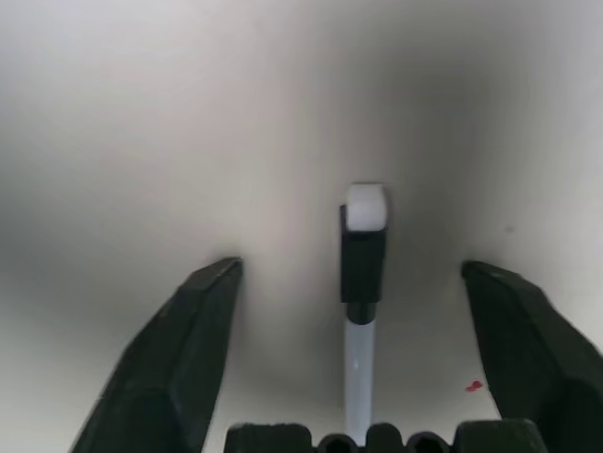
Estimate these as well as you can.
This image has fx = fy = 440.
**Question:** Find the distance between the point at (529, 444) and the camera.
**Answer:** Roughly 0.059 m from the viewpoint.

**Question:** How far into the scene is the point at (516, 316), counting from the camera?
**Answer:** The depth is 0.092 m.

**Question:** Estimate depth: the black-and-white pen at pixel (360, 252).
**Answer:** Roughly 0.112 m.

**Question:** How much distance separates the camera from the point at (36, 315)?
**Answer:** 0.138 m from the camera.

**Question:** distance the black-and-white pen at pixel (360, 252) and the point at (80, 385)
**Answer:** It comes to 0.117 m.

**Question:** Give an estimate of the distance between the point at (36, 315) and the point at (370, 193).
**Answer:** Somewhere around 0.112 m.

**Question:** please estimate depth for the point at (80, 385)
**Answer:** Estimated at 0.156 m.

